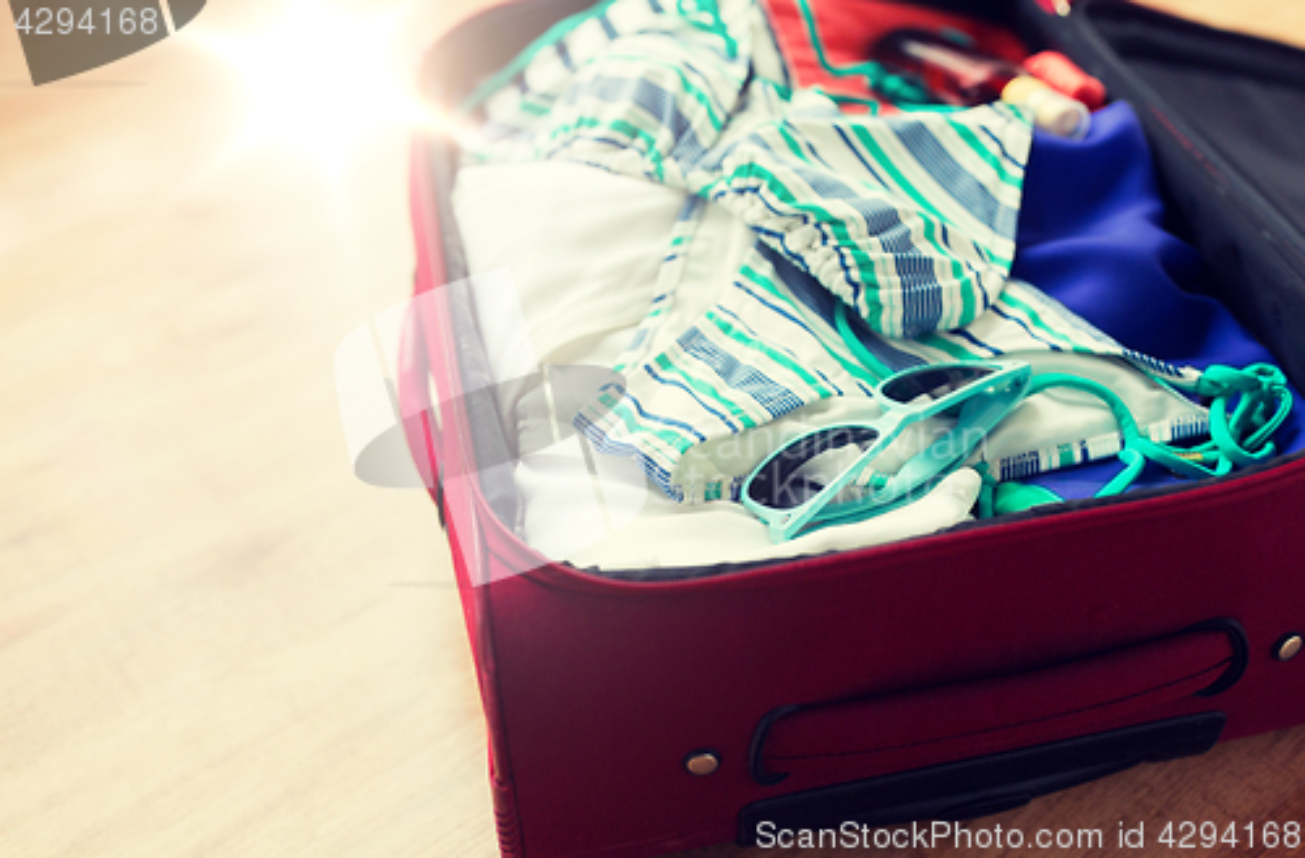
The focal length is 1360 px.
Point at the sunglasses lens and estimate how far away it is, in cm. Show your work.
Pixel: (807, 465)
Endpoints: (752, 499), (875, 431)
Size in pixels = sqrt((875 - 752)**2 + (499 - 431)**2) = 141 px
Real size ~ 6.1 cm
Depth = focal length * real size / size in pixels = 1360 * 6.1 / 141 = 58.8 cm
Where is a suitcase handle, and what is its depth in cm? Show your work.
Pixel: (1000, 705)
Endpoints: (750, 757), (1246, 658)
Size in pixels = sqrt((1246 - 750)**2 + (757 - 658)**2) = 506 px
Real size ~ 19.7 cm
Depth = focal length * real size / size in pixels = 1360 * 19.7 / 506 = 52.9 cm
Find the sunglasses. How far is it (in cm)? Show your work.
Pixel: (857, 447)
Endpoints: (755, 515), (1029, 369)
Size in pixels = sqrt((1029 - 755)**2 + (515 - 369)**2) = 310 px
Real size ~ 13.4 cm
Depth = focal length * real size / size in pixels = 1360 * 13.4 / 310 = 58.8 cm
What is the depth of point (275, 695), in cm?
65.5
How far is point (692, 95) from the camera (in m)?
0.714
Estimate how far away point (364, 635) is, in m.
0.679
